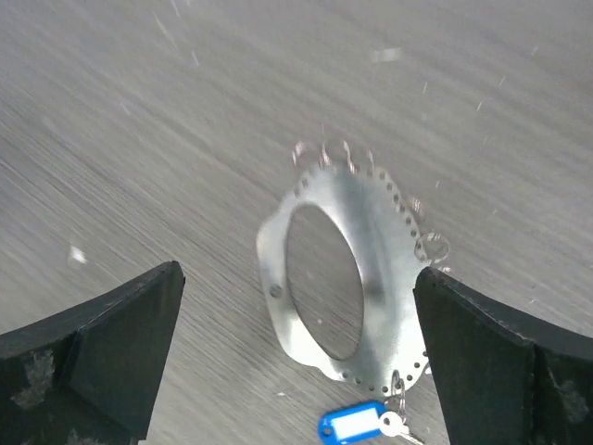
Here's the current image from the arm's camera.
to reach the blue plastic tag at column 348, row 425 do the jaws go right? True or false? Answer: True
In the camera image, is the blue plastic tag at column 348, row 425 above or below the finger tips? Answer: Below
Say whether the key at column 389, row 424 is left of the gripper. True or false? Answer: False
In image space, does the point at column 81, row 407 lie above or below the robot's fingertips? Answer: Below
